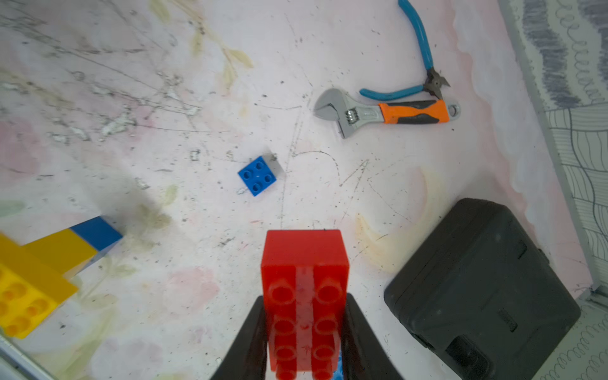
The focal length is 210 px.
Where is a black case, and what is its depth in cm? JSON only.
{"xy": [477, 279], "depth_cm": 25.9}
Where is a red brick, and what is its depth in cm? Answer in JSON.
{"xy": [304, 263], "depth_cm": 7.7}
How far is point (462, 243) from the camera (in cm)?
26.6
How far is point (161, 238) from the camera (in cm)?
24.5
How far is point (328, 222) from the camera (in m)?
0.282
